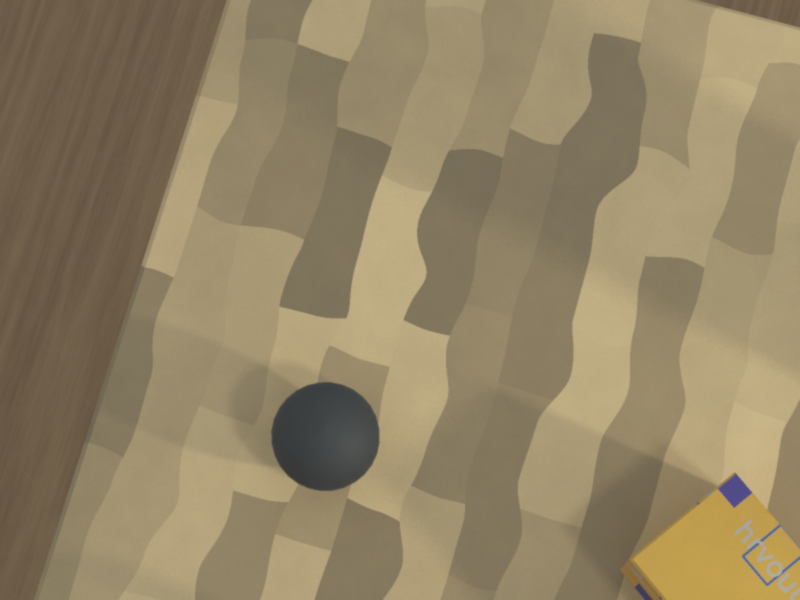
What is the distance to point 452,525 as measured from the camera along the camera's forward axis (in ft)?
2.679

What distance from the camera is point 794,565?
0.775m

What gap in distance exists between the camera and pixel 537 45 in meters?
0.859

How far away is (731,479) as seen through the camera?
30.78 inches

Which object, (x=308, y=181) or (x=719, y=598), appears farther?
(x=308, y=181)

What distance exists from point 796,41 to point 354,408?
0.231 metres

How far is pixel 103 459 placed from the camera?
0.823 m

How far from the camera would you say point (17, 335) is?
1.612 m

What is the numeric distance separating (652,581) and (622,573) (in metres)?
0.039

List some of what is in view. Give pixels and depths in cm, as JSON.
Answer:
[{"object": "ball", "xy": [325, 436], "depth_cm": 78.4}]

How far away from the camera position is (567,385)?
828 mm

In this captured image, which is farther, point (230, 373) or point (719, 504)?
point (230, 373)

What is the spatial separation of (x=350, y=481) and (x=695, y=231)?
0.546ft

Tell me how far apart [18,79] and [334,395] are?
0.926m

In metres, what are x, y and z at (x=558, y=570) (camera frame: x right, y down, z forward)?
(0.059, 0.100, 0.813)

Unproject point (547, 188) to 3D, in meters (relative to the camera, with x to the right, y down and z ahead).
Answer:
(0.057, -0.043, 0.846)

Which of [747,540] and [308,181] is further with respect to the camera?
[308,181]

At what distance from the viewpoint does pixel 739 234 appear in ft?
2.760
